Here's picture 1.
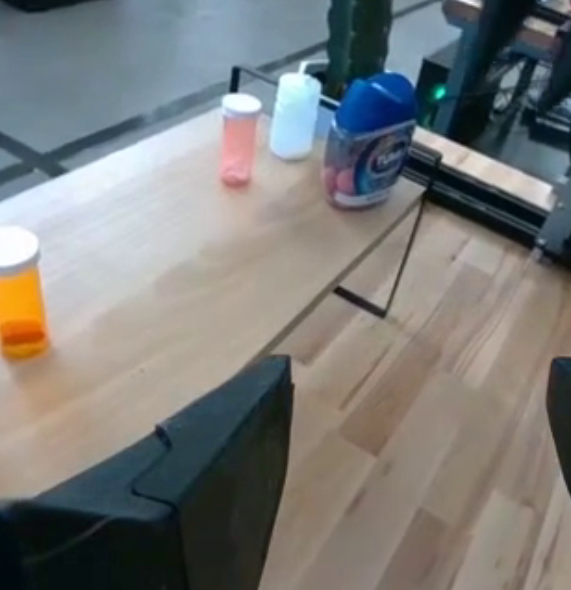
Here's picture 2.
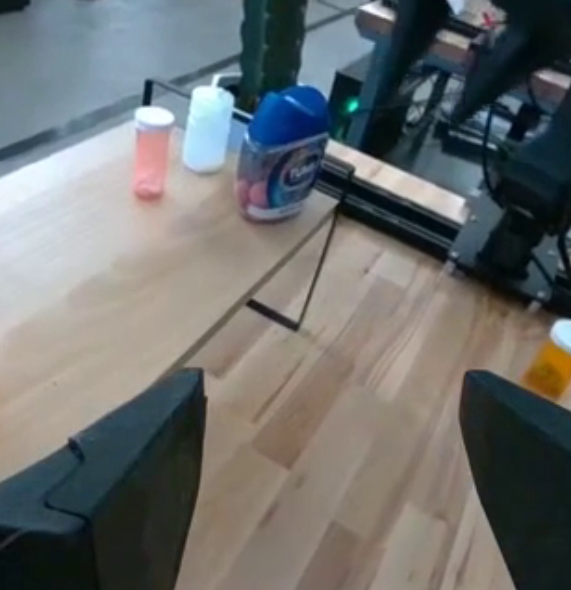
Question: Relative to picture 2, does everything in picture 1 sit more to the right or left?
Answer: right

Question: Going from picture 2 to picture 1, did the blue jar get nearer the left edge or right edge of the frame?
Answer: right edge

